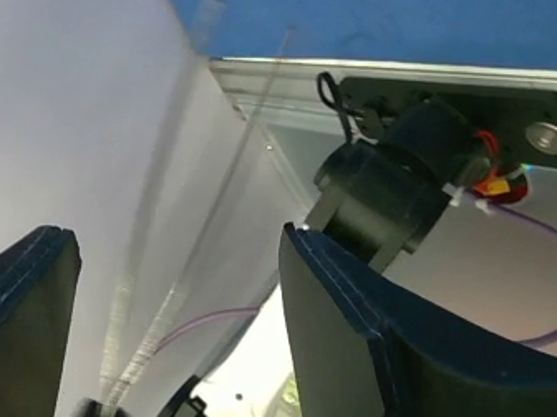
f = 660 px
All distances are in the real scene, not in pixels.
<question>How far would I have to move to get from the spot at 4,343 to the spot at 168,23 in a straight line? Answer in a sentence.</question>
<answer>The direct distance between the spot at 4,343 and the spot at 168,23 works out to 65.2 cm.</answer>
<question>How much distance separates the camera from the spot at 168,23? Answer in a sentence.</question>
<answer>The camera depth at the spot at 168,23 is 69.9 cm.</answer>
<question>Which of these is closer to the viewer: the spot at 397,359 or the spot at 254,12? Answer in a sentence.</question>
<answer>Comparing the spot at 397,359 and the spot at 254,12, the smaller distance from the camera belongs to the spot at 397,359.</answer>
